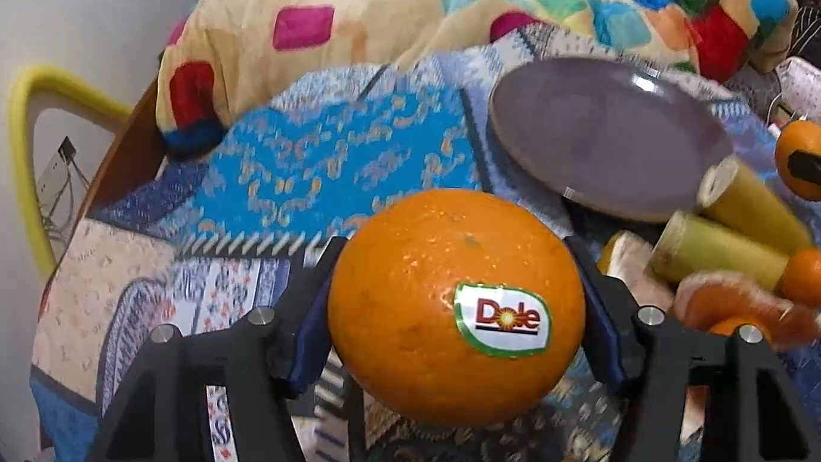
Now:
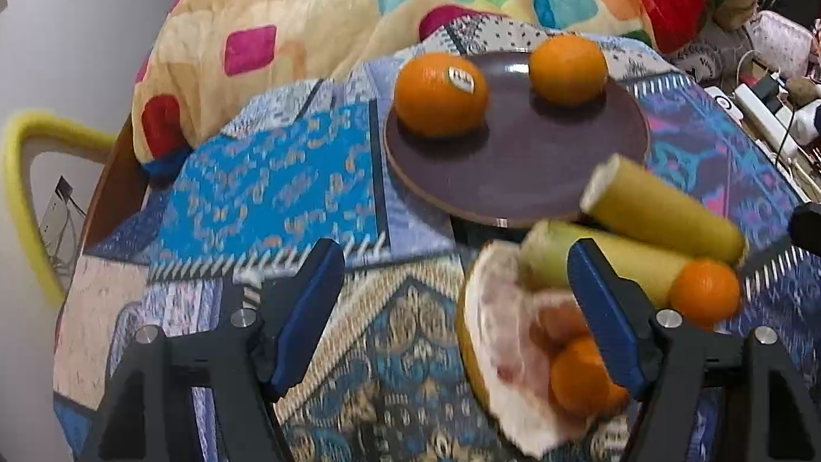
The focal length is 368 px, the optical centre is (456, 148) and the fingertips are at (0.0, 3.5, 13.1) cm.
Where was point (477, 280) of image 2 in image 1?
[618, 267]
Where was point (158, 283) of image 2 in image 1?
[195, 258]
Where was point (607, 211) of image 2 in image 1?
[726, 207]
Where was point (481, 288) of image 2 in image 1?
[622, 274]
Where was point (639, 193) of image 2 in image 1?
[755, 193]
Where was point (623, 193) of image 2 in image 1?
[742, 192]
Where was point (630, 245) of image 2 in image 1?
[746, 240]
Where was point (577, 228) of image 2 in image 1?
[703, 221]
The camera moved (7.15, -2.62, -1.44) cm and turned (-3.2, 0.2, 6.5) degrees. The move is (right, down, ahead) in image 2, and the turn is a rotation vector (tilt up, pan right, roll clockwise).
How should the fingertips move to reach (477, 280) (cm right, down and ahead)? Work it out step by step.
In image 1: (618, 267)
Lens distortion: too large to triangulate
Depth by eye ≈ 17.4 cm
Right of the camera ≈ 1.0 cm
Down from the camera ≈ 6.5 cm
From the fingertips = (right, down, depth) - fingertips = (1.0, 6.5, 17.4) - (0.0, 3.5, 13.1) = (1.0, 3.0, 4.3) cm
Between the fingers? no
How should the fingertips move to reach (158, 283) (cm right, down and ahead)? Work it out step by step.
In image 1: (195, 258)
Lens distortion: too large to triangulate
Depth by eye ≈ 19.2 cm
Right of the camera ≈ -22.3 cm
Down from the camera ≈ 10.0 cm
From the fingertips = (right, down, depth) - fingertips = (-22.3, 10.0, 19.2) - (0.0, 3.5, 13.1) = (-22.3, 6.5, 6.1) cm
Between the fingers? no
